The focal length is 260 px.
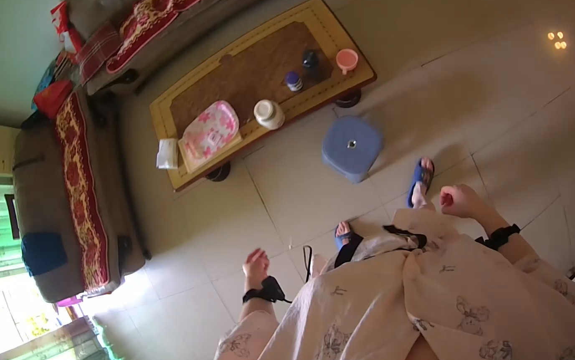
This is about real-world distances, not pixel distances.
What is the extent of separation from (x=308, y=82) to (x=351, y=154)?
0.365m

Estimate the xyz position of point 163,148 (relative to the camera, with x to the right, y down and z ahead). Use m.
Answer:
(-0.601, -0.145, 1.124)

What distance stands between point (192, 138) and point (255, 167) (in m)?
0.451

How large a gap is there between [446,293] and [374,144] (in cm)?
97.7

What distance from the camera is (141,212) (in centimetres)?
165.4

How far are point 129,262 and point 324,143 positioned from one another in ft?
4.822

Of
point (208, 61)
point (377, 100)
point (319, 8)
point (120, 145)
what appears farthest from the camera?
point (120, 145)

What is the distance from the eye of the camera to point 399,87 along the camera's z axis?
1278 millimetres

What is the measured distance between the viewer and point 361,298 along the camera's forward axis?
249 millimetres

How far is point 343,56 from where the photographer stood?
0.923 metres

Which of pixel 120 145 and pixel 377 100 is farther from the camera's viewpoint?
pixel 120 145

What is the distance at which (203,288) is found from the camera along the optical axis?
61.63 inches

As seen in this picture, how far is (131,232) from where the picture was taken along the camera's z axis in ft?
5.070

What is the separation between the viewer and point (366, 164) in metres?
1.160

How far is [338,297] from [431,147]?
119.8 centimetres

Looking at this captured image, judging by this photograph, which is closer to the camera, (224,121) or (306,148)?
(224,121)

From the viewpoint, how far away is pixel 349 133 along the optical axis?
108.9 centimetres

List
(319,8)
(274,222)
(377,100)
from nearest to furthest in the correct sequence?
1. (319,8)
2. (377,100)
3. (274,222)

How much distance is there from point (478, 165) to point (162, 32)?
6.731ft

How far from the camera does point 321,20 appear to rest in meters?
1.001

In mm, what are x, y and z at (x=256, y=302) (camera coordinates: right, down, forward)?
(-72, 265, 509)

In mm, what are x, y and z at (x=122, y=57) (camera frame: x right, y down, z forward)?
(-1110, -777, 1285)

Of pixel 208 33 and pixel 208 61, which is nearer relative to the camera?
pixel 208 61
